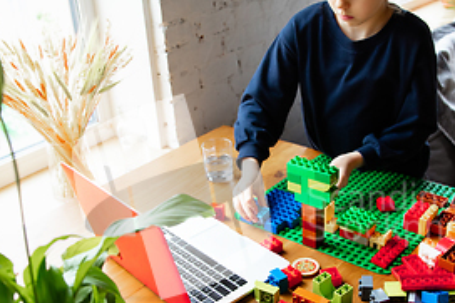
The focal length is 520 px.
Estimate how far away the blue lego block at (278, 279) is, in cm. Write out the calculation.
Endpoints: (269, 272), (289, 288)
Actual span ≈ 4.6 cm
Apparent span = sqrt((289 - 269)^2 + (288 - 272)^2) = 26 px
Distance from the camera = focal length * actual span / apparent span = 520 * 4.6 / 26 = 92.0 cm
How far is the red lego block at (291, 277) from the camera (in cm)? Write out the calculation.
Endpoints: (288, 265), (297, 286)
Actual span ≈ 4.2 cm
Apparent span = sqrt((297 - 288)^2 + (286 - 265)^2) = 23 px
Distance from the camera = focal length * actual span / apparent span = 520 * 4.2 / 23 = 95.0 cm
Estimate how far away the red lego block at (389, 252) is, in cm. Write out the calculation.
Endpoints: (403, 238), (376, 265)
Actual span ≈ 7.5 cm
Apparent span = sqrt((403 - 376)^2 + (265 - 238)^2) = 38 px
Distance from the camera = focal length * actual span / apparent span = 520 * 7.5 / 38 = 102.6 cm
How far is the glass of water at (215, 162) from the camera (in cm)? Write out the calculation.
Endpoints: (217, 137), (217, 182)
Actual span ≈ 11.7 cm
Apparent span = 182 - 137 = 45 px
Distance from the camera = focal length * actual span / apparent span = 520 * 11.7 / 45 = 135.2 cm
